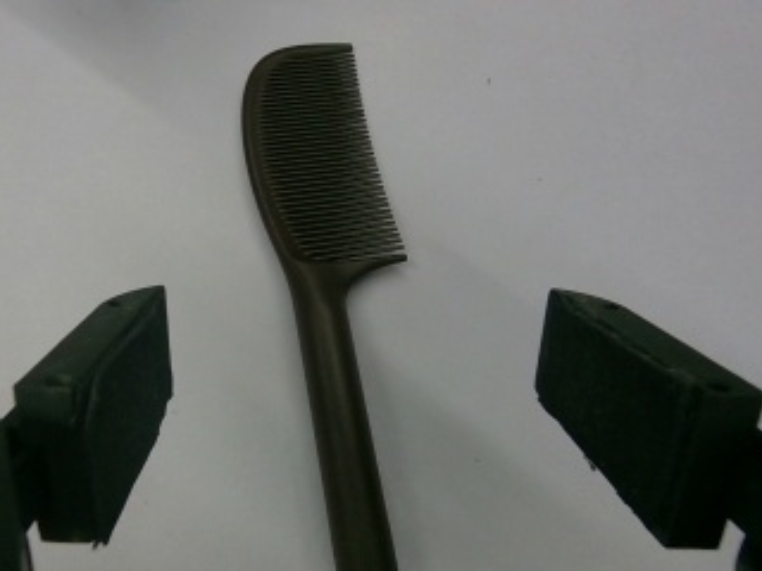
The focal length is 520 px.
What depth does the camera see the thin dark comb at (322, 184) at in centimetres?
20.2

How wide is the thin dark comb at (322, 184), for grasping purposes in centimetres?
4.7

